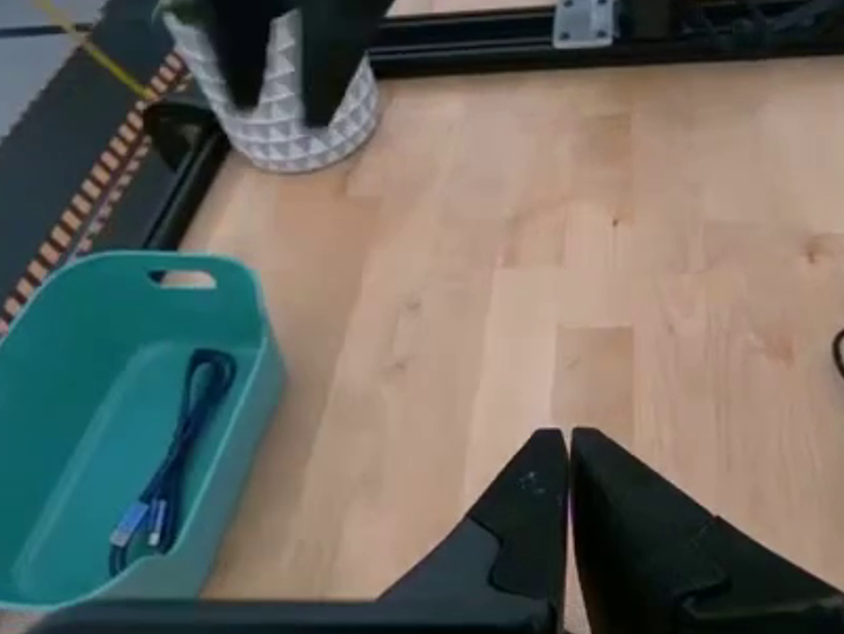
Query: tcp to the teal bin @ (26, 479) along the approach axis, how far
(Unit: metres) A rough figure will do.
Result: about 0.24 m
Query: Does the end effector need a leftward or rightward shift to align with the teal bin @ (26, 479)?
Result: left
